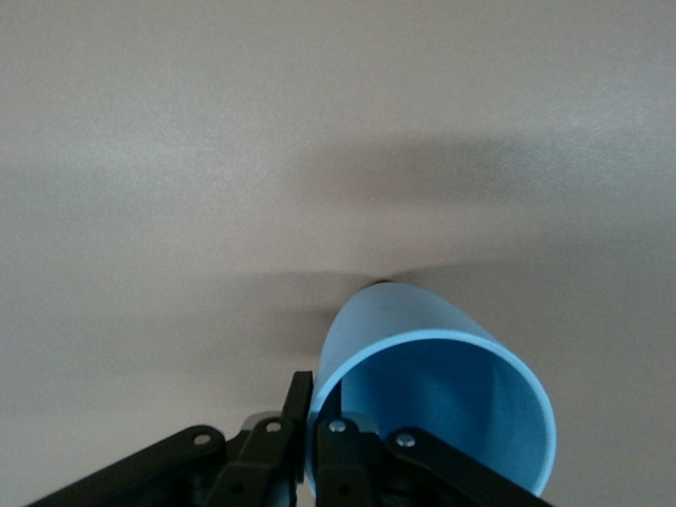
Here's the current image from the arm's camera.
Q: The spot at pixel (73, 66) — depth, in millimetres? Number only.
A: 194
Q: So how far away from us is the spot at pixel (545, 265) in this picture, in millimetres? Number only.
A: 216
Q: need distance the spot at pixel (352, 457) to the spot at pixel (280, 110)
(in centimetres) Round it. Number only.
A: 16
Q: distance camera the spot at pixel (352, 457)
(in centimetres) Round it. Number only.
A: 10
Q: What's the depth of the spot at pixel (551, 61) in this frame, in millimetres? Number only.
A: 194
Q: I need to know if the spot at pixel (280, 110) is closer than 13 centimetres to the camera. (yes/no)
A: No
